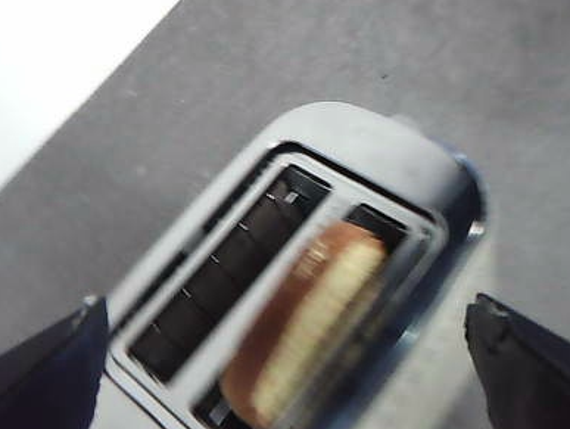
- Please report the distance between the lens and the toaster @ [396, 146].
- Roughly 37.6 centimeters.
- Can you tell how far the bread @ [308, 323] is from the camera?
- Roughly 31.4 centimeters.
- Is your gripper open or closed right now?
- Open
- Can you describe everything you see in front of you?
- A silver toaster with two slots sits on a grey surface, with a piece of bread in one slot and the other slot empty. The dark tips of my gripper show at the left and right edges, and there is a bright white area in the upper left corner.
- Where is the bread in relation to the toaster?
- The bread is in the right-hand slot of the toaster.
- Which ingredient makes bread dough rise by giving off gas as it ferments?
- Yeast
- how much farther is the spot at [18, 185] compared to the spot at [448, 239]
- Roughly 34.9 centimeters.
